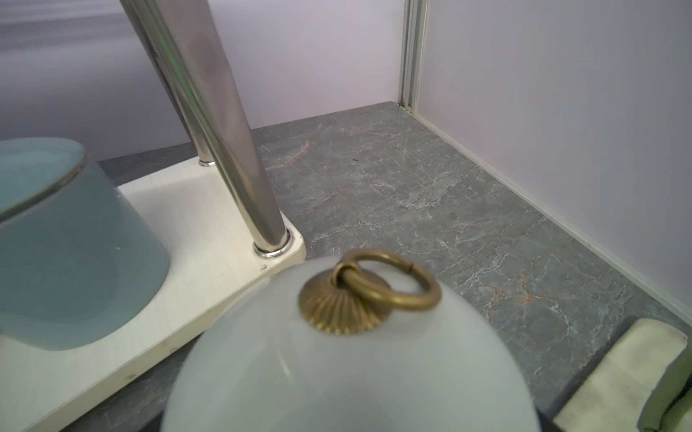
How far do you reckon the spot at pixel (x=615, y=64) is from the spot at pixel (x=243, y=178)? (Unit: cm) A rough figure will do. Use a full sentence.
The straight-line distance between the spot at pixel (x=615, y=64) and the spot at pixel (x=243, y=178) is 35 cm.

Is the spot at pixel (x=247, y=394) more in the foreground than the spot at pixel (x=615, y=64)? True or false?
True.

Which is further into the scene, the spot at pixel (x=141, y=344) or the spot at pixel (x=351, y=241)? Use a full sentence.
From the camera's viewpoint, the farther of the spot at pixel (x=141, y=344) and the spot at pixel (x=351, y=241) is the spot at pixel (x=351, y=241).

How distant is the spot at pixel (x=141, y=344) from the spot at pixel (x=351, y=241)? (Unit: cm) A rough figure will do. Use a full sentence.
Between the spot at pixel (x=351, y=241) and the spot at pixel (x=141, y=344), the distance is 19 cm.

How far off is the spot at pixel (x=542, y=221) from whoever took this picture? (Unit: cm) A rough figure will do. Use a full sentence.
The spot at pixel (x=542, y=221) has a depth from the camera of 28 cm.

